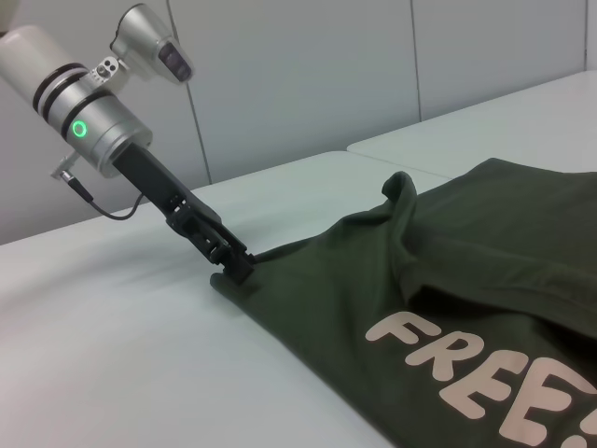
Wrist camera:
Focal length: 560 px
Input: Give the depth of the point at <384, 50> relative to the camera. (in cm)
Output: 97.2cm
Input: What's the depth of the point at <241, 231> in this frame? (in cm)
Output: 65.5cm
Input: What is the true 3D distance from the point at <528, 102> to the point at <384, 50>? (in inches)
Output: 10.8in
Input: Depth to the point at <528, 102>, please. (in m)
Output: 1.011m
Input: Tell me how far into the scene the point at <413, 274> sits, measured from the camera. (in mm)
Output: 415mm
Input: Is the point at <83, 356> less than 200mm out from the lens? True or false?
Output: false
